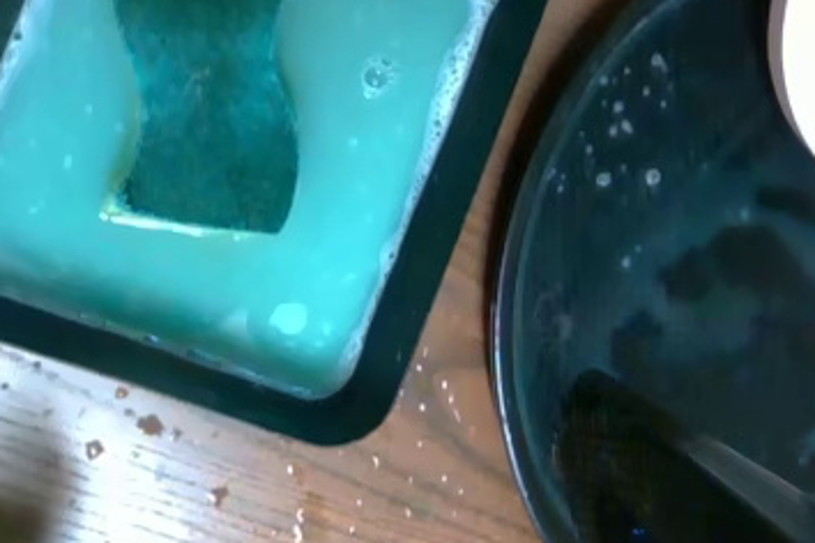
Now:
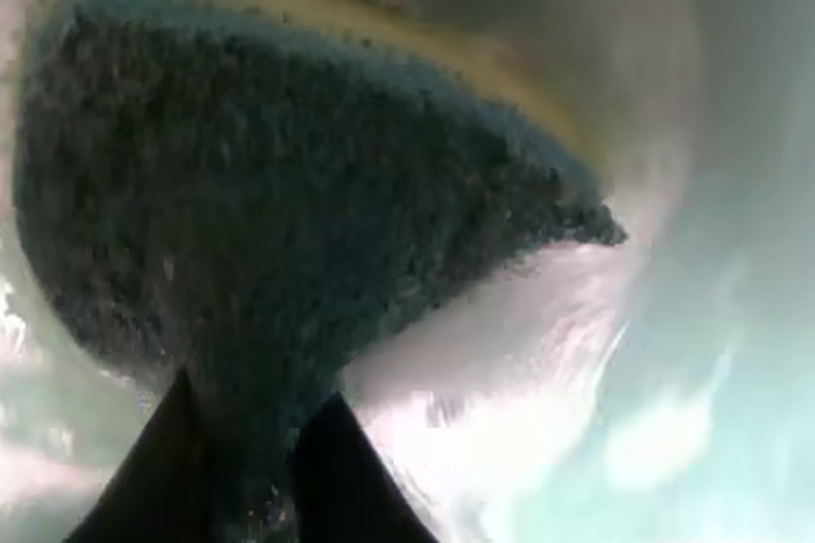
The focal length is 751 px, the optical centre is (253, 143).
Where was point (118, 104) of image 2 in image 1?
[172, 12]
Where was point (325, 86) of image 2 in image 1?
[228, 10]
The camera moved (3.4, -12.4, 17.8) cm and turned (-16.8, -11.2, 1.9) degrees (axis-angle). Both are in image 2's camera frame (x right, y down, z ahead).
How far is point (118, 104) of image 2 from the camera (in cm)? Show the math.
In image 1: (172, 12)
Lens distortion: small
With the camera's turn undone = (172, 12) rotated by (16.8, 11.2, -1.9) degrees = (311, -234)
Shift in y = -234 - 104 = -338 px
Pixels from centre = -234 - 143 = -377 px
Depth = (focal length × move down - pixels from centre × move ahead) / shift = (751 × (-12.4) - (-377) × 17.8) / (-338) = (-9312.4 - (-6710.6)) / (-338) = -2601.8 / (-338) = 7.7 cm
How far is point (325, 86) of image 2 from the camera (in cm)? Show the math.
In image 1: (228, 10)
Lens distortion: small
With the camera's turn undone = (228, 10) rotated by (16.8, 11.2, -1.9) degrees = (373, -243)
Shift in y = -243 - 86 = -329 px
Pixels from centre = -243 - 143 = -386 px
Depth = (focal length × move down - pixels from centre × move ahead) / shift = (751 × (-12.4) - (-386) × 17.8) / (-329) = (-9312.4 - (-6870.8)) / (-329) = -2441.6 / (-329) = 7.4 cm
